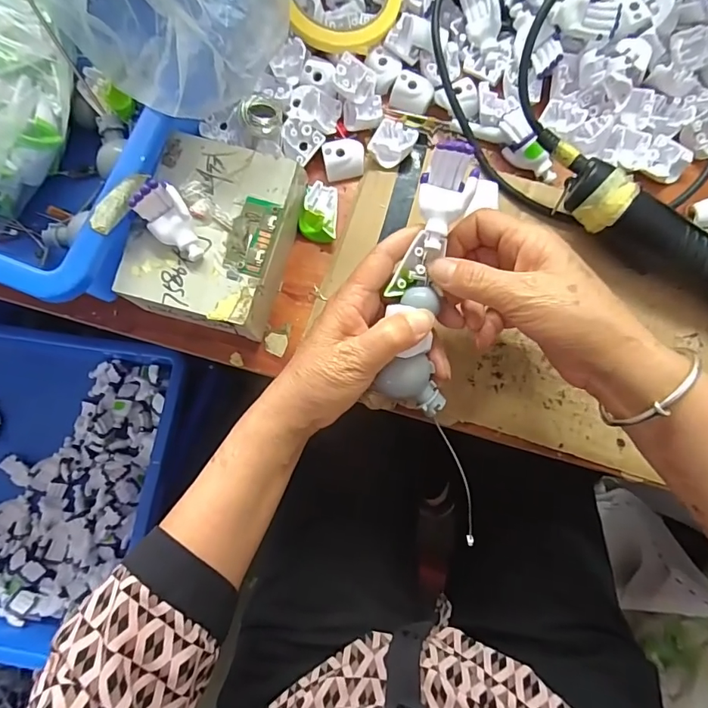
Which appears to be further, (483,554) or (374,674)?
(483,554)

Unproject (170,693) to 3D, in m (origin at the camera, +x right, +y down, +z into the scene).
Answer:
(-0.104, 0.192, 0.268)

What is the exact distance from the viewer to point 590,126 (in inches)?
14.38

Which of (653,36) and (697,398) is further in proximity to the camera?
(653,36)

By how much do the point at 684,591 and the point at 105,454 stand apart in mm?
719

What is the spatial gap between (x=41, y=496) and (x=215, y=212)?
1.683 feet

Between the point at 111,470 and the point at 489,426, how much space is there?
0.50 metres

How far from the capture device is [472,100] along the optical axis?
370 millimetres

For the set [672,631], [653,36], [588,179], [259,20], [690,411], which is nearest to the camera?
[690,411]

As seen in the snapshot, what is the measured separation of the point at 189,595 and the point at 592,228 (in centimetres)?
35.1

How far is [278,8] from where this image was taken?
26.4 centimetres

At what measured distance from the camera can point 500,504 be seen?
1.435 feet

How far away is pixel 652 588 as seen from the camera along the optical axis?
0.60 metres

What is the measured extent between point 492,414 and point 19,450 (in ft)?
2.04

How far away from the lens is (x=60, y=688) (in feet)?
0.82

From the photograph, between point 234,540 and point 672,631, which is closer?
point 234,540

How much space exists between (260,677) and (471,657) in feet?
0.57

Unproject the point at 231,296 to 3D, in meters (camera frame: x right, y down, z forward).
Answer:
(-0.080, -0.037, 0.308)

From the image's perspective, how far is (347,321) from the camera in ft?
0.94

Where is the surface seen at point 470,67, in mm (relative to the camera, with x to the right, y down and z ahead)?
(93, -229, 379)

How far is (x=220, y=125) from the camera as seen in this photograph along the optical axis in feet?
1.25

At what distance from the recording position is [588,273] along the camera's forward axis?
24.5 cm

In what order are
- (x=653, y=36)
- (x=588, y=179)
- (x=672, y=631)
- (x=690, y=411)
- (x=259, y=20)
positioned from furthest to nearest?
(x=672, y=631) > (x=653, y=36) > (x=588, y=179) > (x=259, y=20) > (x=690, y=411)
